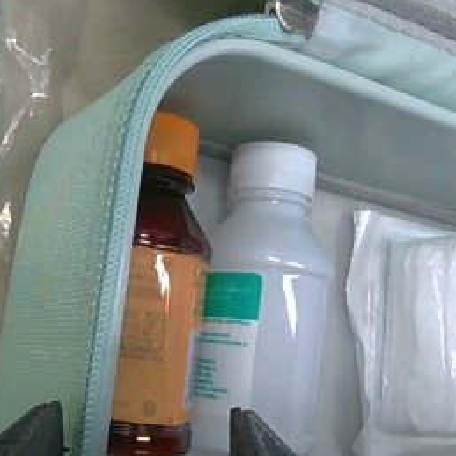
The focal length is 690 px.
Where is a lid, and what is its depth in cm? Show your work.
Position in the image: (173, 136)
Edges: (167, 166), (182, 119)
Apparent size = sqrt((182 - 167)^2 + (166 - 119)^2) = 49 px
Real size: about 1.5 cm
Distance = focal length * real size / apparent size = 690 * 1.5 / 49 = 21.1 cm
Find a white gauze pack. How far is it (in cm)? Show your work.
Position in the image: (442, 303)
Edges: (421, 449), (451, 231)
Apparent size = sqrt((451 - 421)^2 + (449 - 231)^2) = 220 px
Real size: about 9.1 cm
Distance = focal length * real size / apparent size = 690 * 9.1 / 220 = 28.5 cm
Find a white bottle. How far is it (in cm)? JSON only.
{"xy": [270, 268], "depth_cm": 21.0}
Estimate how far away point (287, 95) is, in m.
0.19
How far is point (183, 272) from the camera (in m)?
0.19
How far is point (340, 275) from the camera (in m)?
0.27
